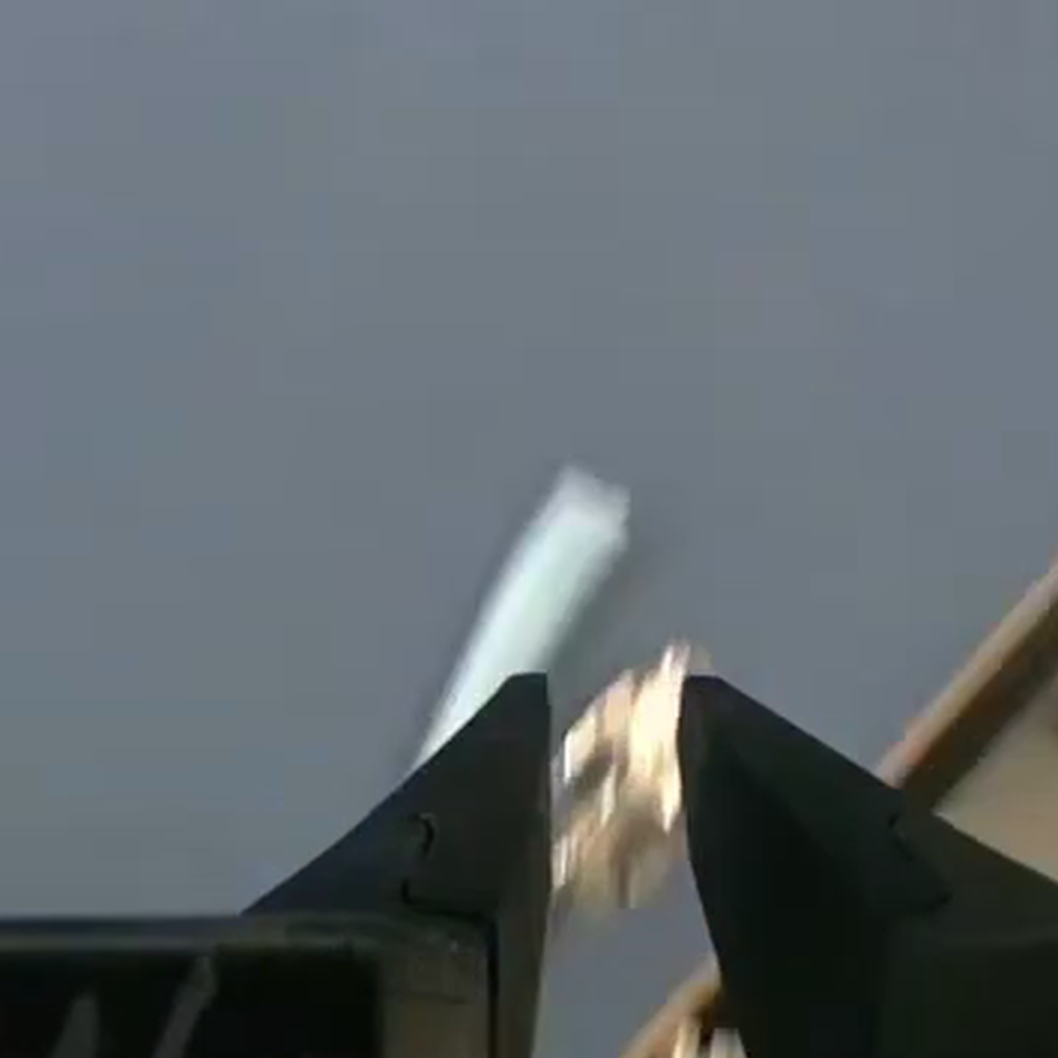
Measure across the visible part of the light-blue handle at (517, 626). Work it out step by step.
Actual size ≈ 2.0 cm
Edges: (482, 604), (560, 653)
Size in the image = √((560 − 482)² + (653 − 604)²) = 92 px
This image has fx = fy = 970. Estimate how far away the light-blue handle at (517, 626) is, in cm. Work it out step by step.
Depth = focal length × actual size ÷ size in the image = 970 × 2.0 ÷ 92 = 21.1 cm
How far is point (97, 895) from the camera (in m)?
0.21
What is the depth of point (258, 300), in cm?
16.9
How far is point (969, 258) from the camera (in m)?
0.19
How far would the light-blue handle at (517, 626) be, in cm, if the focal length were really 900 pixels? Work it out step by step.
Depth = focal length × actual size ÷ size in the image = 900 × 2.0 ÷ 92 = 19.6 cm
